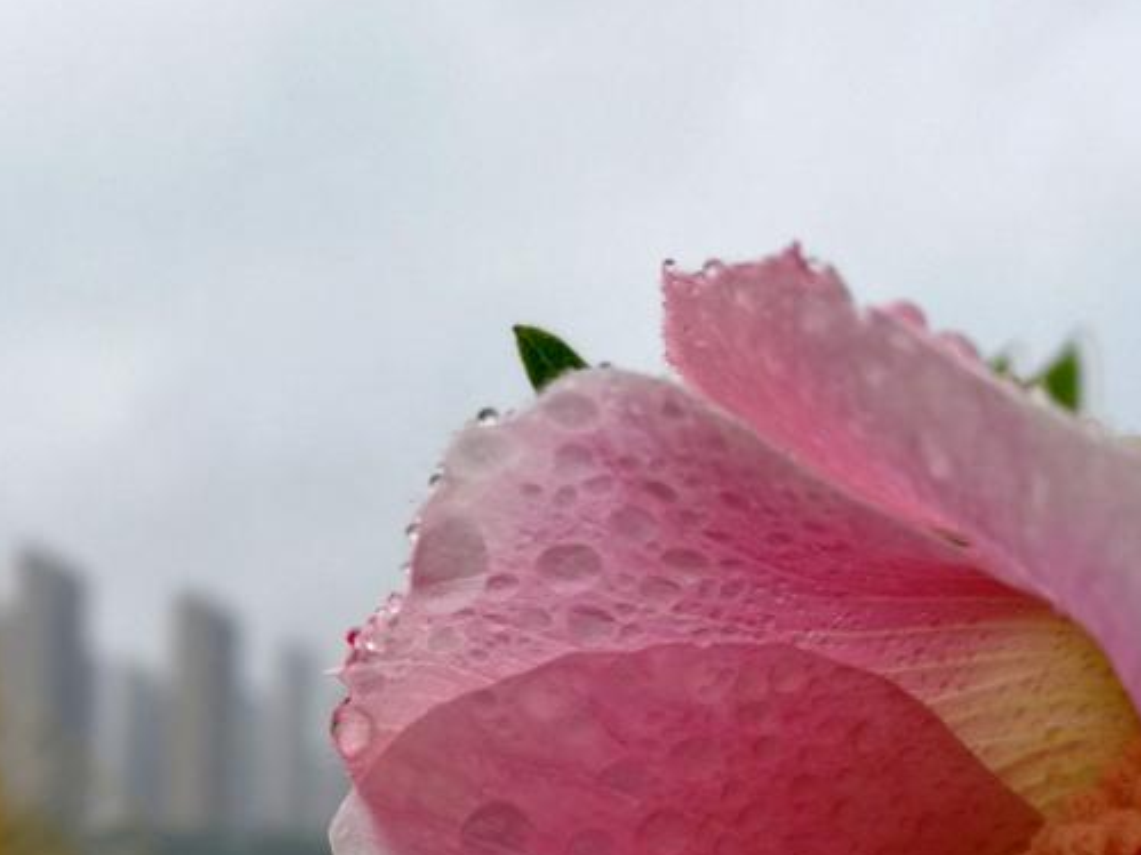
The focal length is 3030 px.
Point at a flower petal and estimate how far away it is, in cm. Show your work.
Position in the image: (707, 568)
Edge pixels: (419, 526), (1105, 670)
Apparent size = √((1105 − 419)² + (670 − 526)²) = 701 px
True size ≈ 4.6 cm
Distance = focal length × true size / apparent size = 3030 × 4.6 / 701 = 19.9 cm
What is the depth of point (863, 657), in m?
0.21
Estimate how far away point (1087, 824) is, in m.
0.21
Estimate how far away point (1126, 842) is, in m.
0.21
